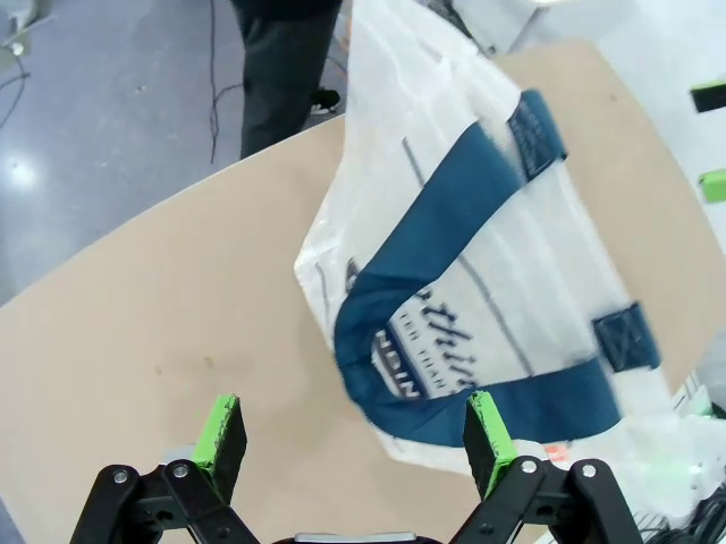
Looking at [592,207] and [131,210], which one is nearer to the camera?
[592,207]

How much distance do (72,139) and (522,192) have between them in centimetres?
166.3

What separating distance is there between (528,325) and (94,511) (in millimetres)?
194

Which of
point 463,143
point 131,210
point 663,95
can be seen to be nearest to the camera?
point 463,143

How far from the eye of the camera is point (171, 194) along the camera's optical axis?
1.263 metres

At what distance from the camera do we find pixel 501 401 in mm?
217

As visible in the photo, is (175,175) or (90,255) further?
(175,175)

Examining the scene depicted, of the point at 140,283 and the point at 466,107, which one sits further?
the point at 140,283

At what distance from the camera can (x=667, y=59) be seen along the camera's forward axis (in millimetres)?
809

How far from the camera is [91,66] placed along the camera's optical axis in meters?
1.305

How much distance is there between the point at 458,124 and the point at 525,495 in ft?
0.525

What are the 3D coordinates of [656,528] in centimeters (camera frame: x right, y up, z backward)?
(63.1, -53.9, -59.3)

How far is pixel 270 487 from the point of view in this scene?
1.277 feet

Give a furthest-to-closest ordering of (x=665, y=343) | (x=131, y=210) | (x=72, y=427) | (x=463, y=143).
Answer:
(x=131, y=210), (x=665, y=343), (x=72, y=427), (x=463, y=143)

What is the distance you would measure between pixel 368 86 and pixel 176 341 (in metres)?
0.325

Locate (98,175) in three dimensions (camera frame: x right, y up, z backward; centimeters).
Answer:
(-94.7, 36.9, -123.0)

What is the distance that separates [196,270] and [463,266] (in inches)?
12.50

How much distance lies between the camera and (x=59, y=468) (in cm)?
35.0

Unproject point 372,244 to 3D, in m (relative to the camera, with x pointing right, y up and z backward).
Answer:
(0.007, 0.022, -0.271)

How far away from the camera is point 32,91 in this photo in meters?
1.239

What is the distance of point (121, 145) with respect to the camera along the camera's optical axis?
1264mm

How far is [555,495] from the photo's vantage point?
0.280 feet

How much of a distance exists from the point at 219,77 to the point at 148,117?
31.1 cm
